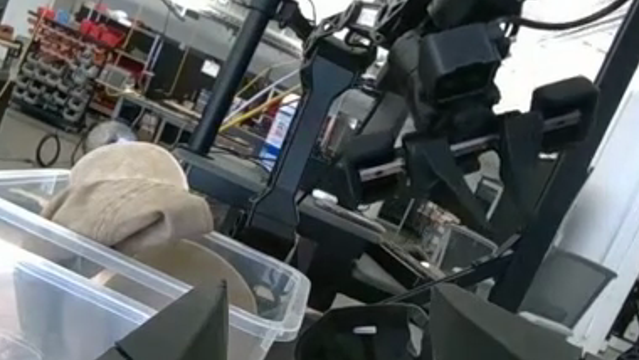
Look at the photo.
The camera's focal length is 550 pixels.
z offset the spot at [431, 5] from the spot at [224, 312]:
36.5 centimeters
less depth (the spot at [353, 317] vs the spot at [488, 41]):
the spot at [488, 41]
the spot at [586, 116] depth estimate:
43.9 centimeters
depth at the spot at [463, 158]:
43.6 centimeters
camera range to the spot at [579, 116]:
43.6 centimeters
Euclidean the spot at [353, 317]–the spot at [463, 158]:
24.7 centimeters
Euclidean the spot at [586, 116]–the spot at [579, 116]:
0.7 centimeters
